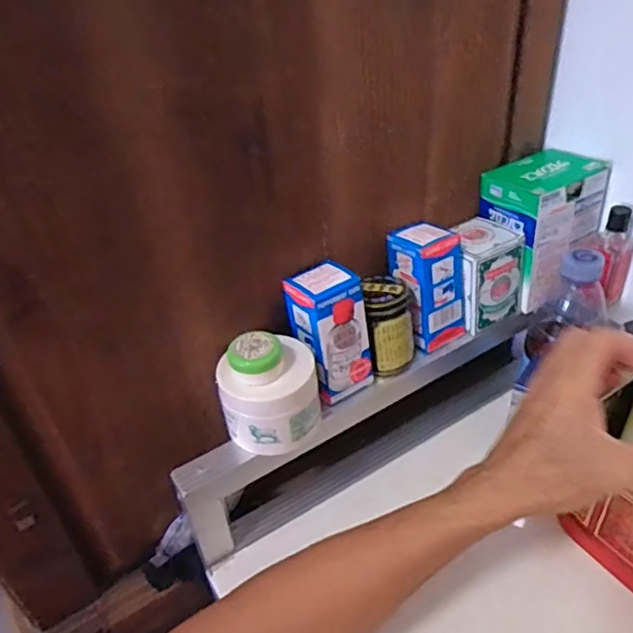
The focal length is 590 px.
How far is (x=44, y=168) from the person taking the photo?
327 mm

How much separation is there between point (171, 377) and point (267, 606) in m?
0.165

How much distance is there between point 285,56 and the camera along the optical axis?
357mm

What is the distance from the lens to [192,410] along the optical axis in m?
0.439

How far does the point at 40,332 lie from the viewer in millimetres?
363

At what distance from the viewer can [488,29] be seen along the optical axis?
43.1 cm

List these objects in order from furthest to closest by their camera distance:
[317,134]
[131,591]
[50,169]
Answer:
[131,591]
[317,134]
[50,169]

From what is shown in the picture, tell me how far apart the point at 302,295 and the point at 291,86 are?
0.138 metres

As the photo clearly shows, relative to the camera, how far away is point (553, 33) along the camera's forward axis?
473 millimetres

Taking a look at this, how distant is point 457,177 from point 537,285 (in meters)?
0.117

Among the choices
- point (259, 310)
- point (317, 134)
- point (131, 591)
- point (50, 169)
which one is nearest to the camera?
point (50, 169)

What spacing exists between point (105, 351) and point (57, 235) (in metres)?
0.082

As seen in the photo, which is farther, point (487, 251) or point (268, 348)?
point (487, 251)

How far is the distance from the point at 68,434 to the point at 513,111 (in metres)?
0.431

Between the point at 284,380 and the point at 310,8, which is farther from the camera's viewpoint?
the point at 284,380

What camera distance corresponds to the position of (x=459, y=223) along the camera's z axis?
1.695 feet

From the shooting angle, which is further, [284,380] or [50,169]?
[284,380]

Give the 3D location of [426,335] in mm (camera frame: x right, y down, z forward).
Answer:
(90, 16, 481)

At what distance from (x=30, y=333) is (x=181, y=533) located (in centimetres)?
19.9

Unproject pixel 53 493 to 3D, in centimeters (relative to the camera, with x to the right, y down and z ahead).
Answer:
(-18.6, 12.5, 41.6)

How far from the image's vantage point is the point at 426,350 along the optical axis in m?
0.488

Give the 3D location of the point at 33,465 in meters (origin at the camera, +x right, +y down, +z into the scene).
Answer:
(-0.192, 0.101, 0.400)

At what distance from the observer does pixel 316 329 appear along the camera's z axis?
416mm
